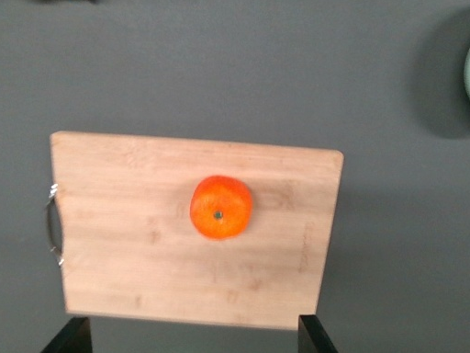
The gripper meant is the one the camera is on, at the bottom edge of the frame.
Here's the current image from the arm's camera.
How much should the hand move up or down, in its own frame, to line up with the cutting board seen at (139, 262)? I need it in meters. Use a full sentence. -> The up/down move of the end effector in its own frame that lines it up with the cutting board seen at (139, 262) is 0.036 meters down.
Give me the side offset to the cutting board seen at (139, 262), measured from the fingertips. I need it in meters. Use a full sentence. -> The left/right displacement of the cutting board seen at (139, 262) relative to the tool tip is 0.090 meters to the left.
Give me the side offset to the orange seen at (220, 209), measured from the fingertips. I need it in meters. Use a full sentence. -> The left/right displacement of the orange seen at (220, 209) relative to the tool tip is 0.012 meters to the right.
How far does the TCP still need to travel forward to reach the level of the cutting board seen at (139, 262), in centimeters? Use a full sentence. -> Projected onto the approach axis, the distance from the fingertips to the cutting board seen at (139, 262) comes to 28.2 centimeters.
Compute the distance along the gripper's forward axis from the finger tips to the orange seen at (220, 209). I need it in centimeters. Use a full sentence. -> The axial distance from the jaws to the orange seen at (220, 209) is 20.4 centimeters.
